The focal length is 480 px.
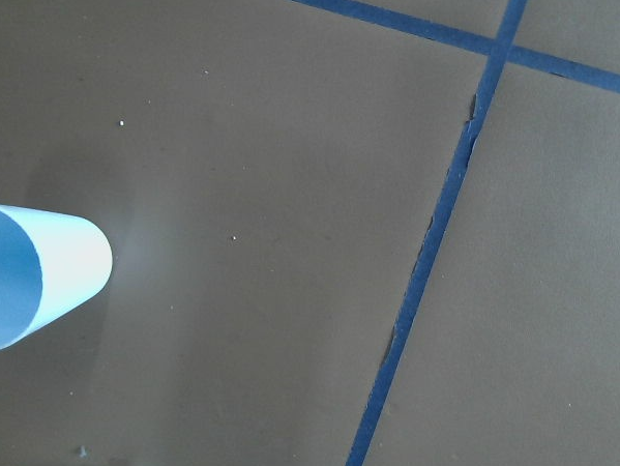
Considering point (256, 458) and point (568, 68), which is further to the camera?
point (256, 458)

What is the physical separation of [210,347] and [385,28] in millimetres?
230

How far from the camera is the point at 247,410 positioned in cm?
31.6

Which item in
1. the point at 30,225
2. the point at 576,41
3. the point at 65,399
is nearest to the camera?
the point at 30,225

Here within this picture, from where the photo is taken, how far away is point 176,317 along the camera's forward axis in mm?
318

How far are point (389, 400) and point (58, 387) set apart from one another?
22.6 cm

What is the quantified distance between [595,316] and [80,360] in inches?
13.10

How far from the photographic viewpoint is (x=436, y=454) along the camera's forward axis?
0.992ft

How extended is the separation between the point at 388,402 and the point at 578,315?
0.126m

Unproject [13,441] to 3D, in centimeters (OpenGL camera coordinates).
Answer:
(-21.0, -14.8, -33.9)

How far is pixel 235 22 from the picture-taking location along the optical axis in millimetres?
301

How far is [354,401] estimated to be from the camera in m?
0.307

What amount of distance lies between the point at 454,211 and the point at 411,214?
26 millimetres

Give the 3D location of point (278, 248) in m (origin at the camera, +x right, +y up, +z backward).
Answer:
(-0.020, -0.010, -0.306)

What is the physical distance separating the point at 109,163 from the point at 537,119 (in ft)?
0.888

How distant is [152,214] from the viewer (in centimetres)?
31.5

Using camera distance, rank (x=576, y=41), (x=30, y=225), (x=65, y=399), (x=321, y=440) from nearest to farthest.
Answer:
(x=30, y=225), (x=576, y=41), (x=321, y=440), (x=65, y=399)

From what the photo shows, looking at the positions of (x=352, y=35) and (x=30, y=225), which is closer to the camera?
(x=30, y=225)

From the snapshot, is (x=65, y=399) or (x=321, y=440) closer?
(x=321, y=440)

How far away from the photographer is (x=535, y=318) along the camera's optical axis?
0.950 feet

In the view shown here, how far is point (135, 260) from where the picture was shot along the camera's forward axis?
1.046 ft

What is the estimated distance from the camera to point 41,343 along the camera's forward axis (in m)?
0.331

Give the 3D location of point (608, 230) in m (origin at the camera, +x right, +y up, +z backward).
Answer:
(0.175, 0.002, -0.281)
